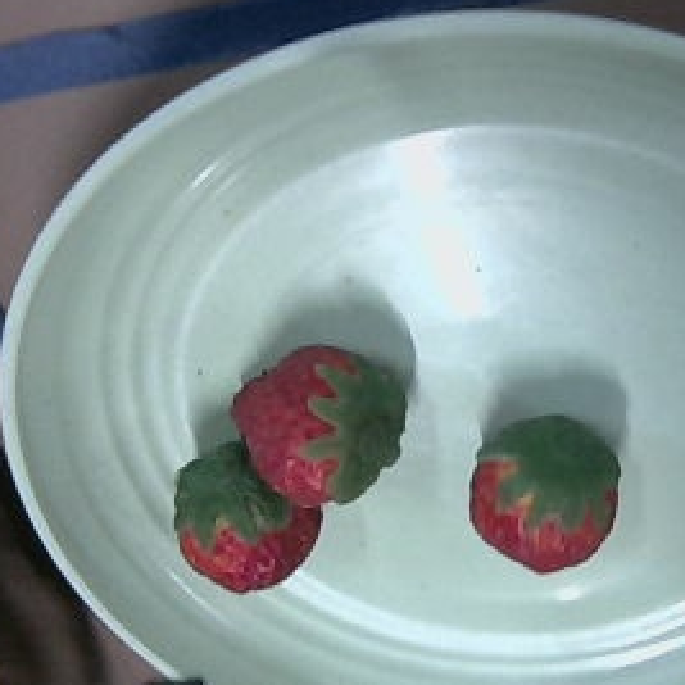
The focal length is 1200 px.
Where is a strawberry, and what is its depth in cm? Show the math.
Location: (321, 416)
Opposite edges: (263, 479), (376, 366)
Apparent span = √((376 - 263)² + (479 - 366)²) = 160 px
Actual span ≈ 3.1 cm
Distance from the camera = focal length × actual span / apparent span = 1200 × 3.1 / 160 = 23.2 cm
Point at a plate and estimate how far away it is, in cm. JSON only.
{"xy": [601, 221], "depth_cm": 21.7}
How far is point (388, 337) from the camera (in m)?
0.239
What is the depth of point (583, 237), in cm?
22.0
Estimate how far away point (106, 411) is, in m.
0.245
